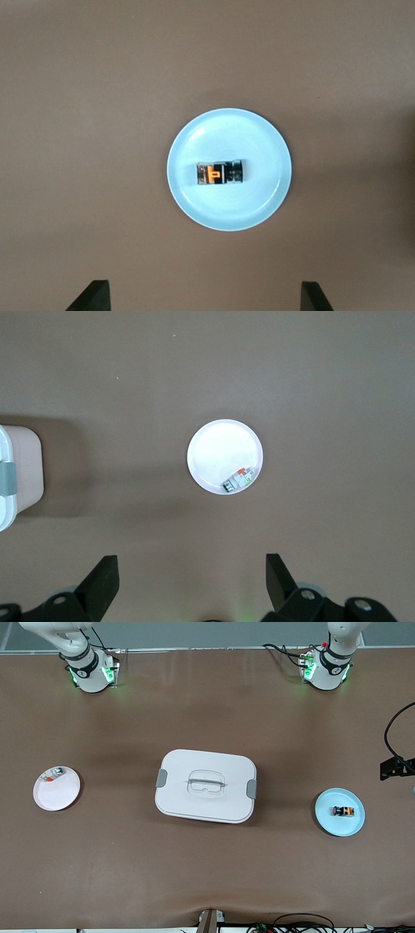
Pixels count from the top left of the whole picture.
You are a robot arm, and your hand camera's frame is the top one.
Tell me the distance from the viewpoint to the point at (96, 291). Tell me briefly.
The depth of the point at (96, 291) is 0.136 m.
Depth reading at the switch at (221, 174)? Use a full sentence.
The image puts the switch at (221, 174) at a depth of 0.468 m.
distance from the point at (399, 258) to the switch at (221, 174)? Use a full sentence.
A straight line from the point at (399, 258) to the switch at (221, 174) would be 0.321 m long.
